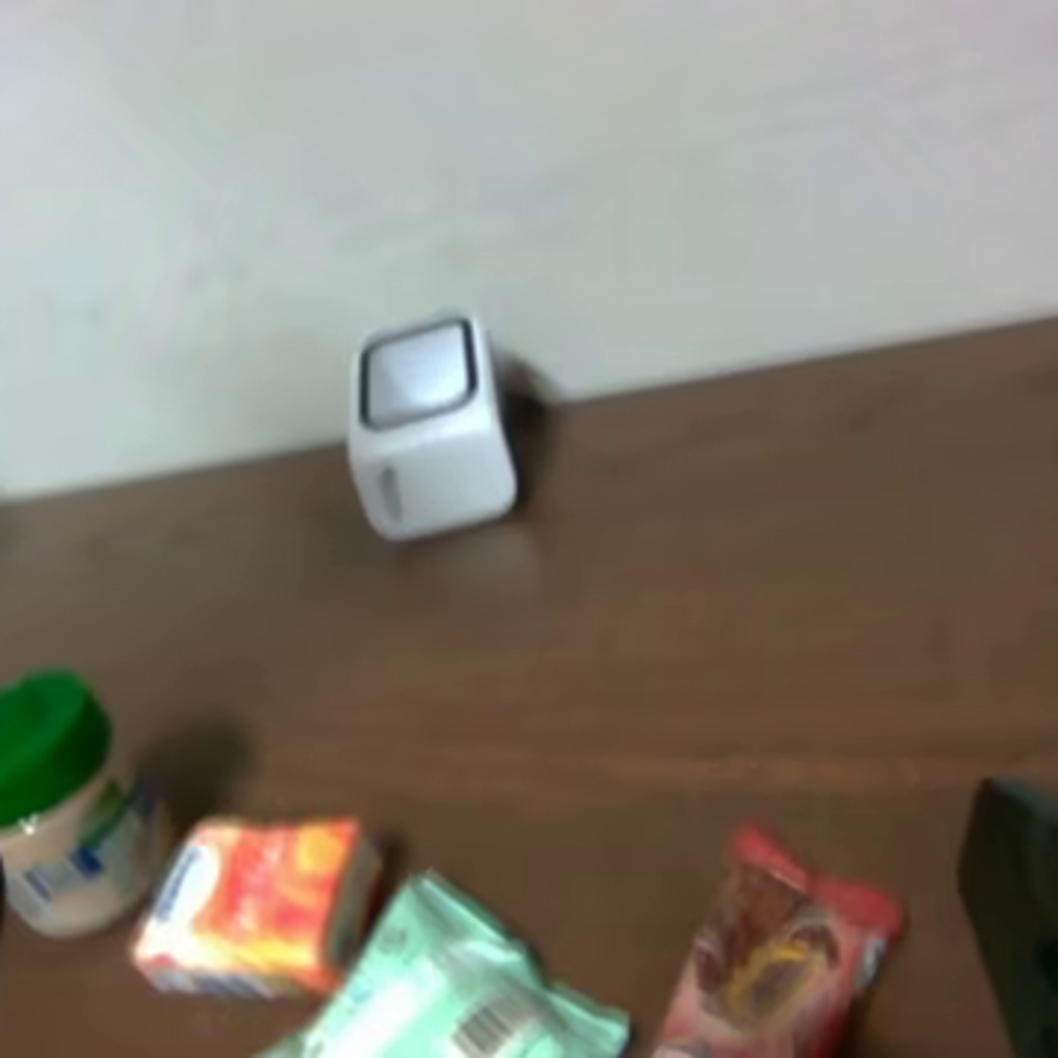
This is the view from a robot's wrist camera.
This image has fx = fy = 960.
**Question:** Hey, how wide's the snack wrapper at pixel x=251, y=927? (in centimetres)
**Answer:** 7.4

**Question:** Along the viewing direction, how far away is the snack wrapper at pixel x=251, y=927? (in centimetres)
**Answer:** 30.7

**Question:** I need the actual distance from the snack wrapper at pixel x=251, y=927 to the packet at pixel x=800, y=930, not the on-screen one. (in centimetres)
**Answer:** 16.9

**Question:** Tell me the distance from the viewpoint to the packet at pixel x=800, y=930. (in centimetres)
**Answer:** 26.2

